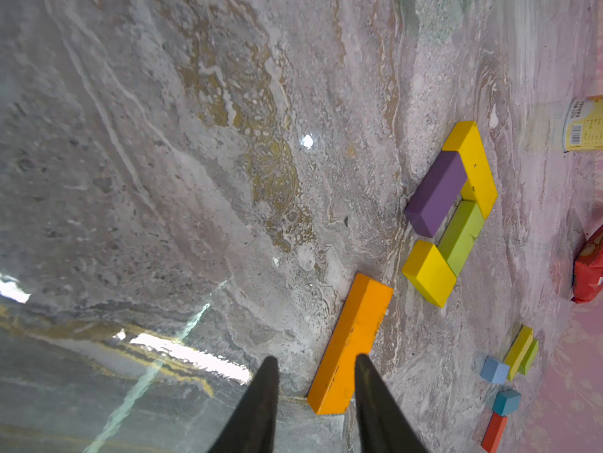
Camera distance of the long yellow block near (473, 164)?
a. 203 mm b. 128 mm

a. 203 mm

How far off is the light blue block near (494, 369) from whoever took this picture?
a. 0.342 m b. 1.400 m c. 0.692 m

a. 0.342 m

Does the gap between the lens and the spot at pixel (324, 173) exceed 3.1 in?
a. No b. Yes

b. Yes

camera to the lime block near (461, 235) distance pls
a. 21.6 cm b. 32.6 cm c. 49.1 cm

a. 21.6 cm

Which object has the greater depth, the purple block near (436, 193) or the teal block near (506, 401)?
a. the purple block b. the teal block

b. the teal block

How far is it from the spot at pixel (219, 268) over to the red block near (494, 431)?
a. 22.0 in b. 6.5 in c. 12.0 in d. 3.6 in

a. 22.0 in

